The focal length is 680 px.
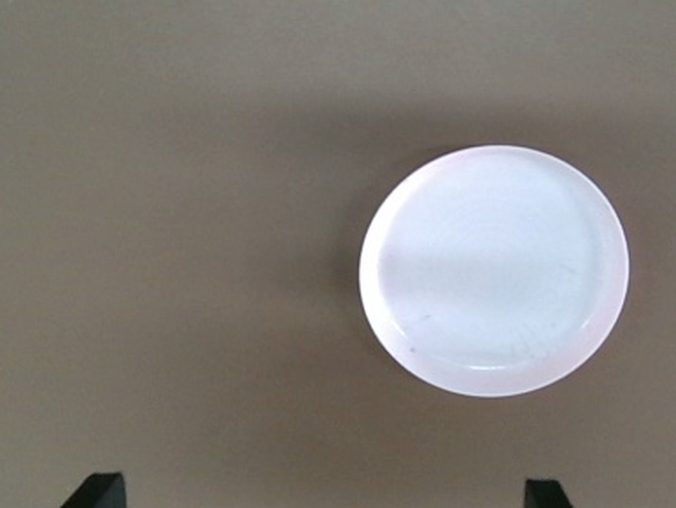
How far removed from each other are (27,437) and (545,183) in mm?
457

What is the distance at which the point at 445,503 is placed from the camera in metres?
0.548

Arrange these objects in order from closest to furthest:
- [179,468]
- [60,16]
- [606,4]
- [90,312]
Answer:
[606,4] < [60,16] < [90,312] < [179,468]

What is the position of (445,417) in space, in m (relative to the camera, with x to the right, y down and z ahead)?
(0.084, 0.127, 0.524)

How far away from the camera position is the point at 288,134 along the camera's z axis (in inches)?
18.51

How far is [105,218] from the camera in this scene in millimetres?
503

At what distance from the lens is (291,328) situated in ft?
1.689

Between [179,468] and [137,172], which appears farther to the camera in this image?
[179,468]

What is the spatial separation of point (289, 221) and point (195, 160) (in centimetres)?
7.9

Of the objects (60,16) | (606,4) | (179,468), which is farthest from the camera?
(179,468)

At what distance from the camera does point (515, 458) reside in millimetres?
529

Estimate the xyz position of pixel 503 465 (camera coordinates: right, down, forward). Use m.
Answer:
(0.131, 0.167, 0.531)

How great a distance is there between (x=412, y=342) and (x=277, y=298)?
10.5cm

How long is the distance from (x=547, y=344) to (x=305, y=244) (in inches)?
7.56

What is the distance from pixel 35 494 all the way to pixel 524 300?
43.7 cm

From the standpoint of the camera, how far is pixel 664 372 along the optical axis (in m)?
0.494

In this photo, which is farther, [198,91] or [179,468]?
[179,468]

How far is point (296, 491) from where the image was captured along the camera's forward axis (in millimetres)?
559

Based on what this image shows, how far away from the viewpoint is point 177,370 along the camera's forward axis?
1.758ft

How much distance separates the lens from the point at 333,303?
50.5cm

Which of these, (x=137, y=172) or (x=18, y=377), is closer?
(x=137, y=172)

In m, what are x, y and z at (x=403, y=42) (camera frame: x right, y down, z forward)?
(0.044, -0.139, 0.444)

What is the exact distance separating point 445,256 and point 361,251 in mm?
62
